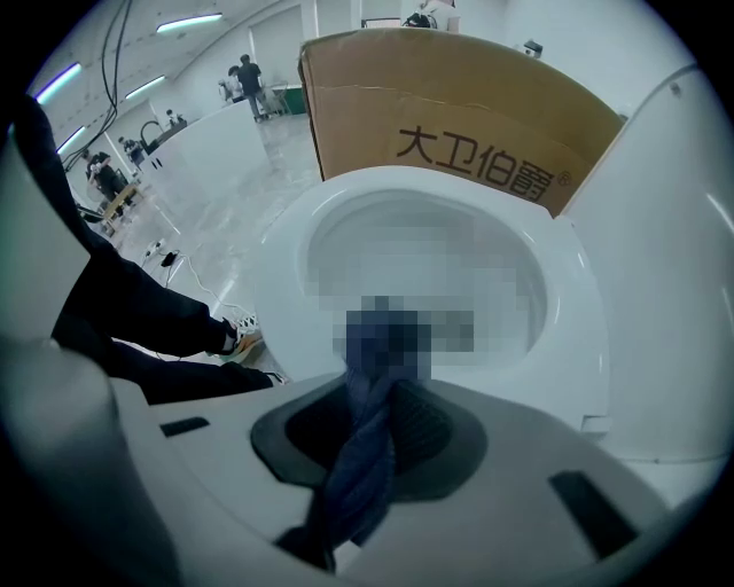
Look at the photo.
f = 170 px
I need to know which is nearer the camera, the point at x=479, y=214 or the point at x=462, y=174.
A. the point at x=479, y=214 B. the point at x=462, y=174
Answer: A.
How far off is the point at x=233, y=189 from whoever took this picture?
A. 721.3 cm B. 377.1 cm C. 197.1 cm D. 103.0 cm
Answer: D.
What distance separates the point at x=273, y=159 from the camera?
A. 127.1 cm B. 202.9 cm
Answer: A.
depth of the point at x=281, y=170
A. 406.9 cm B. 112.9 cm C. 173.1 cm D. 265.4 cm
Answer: B.
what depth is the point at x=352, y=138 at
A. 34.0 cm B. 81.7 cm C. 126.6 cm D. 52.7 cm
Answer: A.
